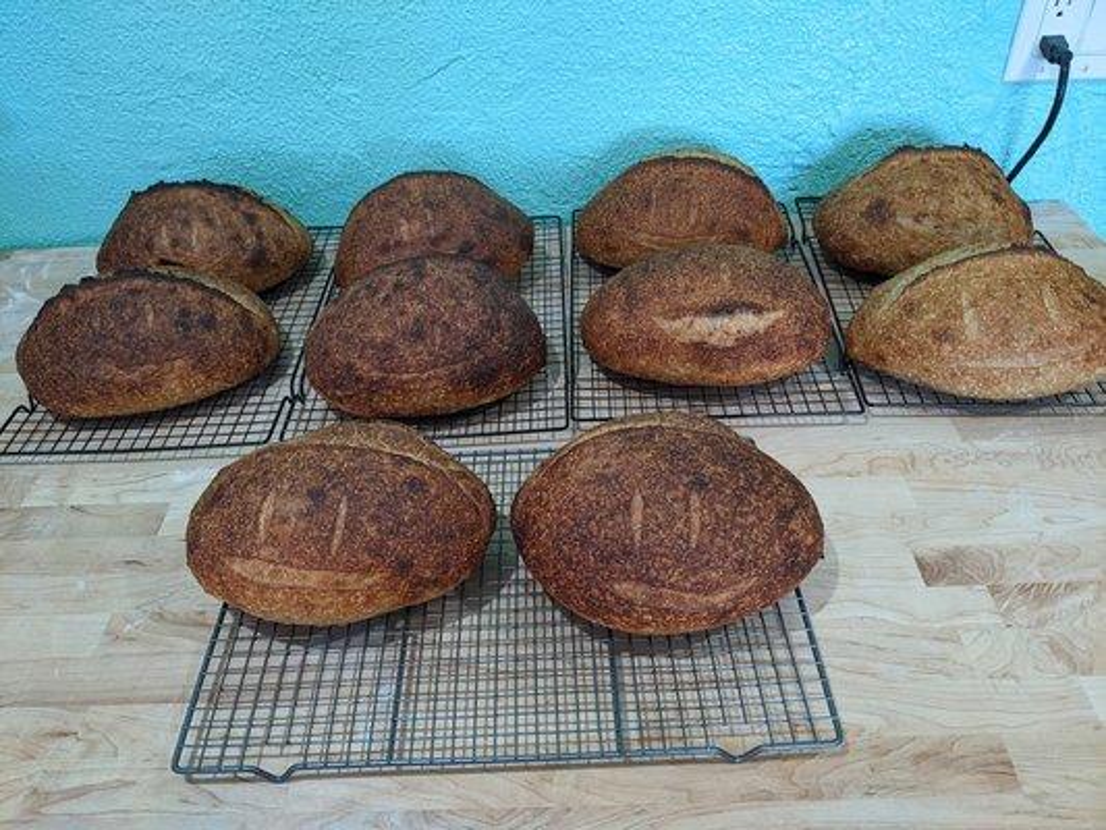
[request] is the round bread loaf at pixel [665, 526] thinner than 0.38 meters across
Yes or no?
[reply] yes
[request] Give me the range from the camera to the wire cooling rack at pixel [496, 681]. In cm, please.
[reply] 84.8 centimeters
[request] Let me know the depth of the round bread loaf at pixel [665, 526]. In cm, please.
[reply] 82.6 centimeters
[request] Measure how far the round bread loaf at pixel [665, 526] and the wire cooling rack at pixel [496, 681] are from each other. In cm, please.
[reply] 15.7 centimeters
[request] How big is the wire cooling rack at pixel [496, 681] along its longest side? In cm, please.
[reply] 42.5 centimeters
